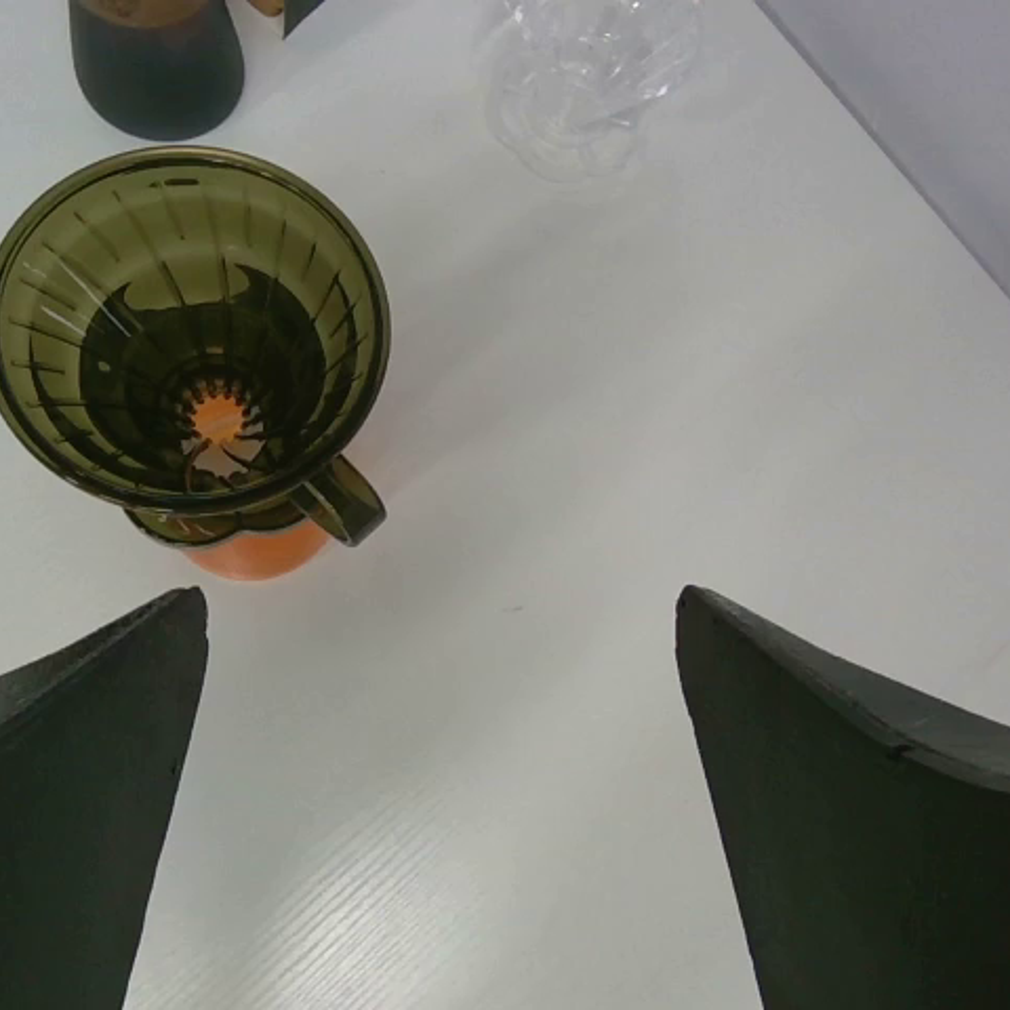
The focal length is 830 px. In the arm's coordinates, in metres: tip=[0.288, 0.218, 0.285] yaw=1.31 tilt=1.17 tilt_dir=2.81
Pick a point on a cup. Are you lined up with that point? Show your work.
Cup: pixel (186, 314)
Going straight down, the gripper lands at: (351, 692)
Offset right in the image: about -0.066 m
Offset up in the image: about 0.109 m
Image right, in the arm's axes = (cos(yaw), sin(yaw)) = (cos(1.31), sin(1.31)) = (0.258, 0.966)
Image up, in the arm's axes = (-sin(yaw), cos(yaw)) = (-0.966, 0.258)
Move = offset right * image right + offset up * image up = -0.066 * (0.258, 0.966) + 0.109 * (-0.966, 0.258) = (-0.122, -0.036) m
New position = tip + move = (0.288, 0.218) + (-0.122, -0.036) = (0.166, 0.182) m
Distance to move = sqrt((-0.122)^2 + (-0.036)^2) = 0.127 m
Lined up (within 0.02 m)? 0.127 >= 0.02, so no
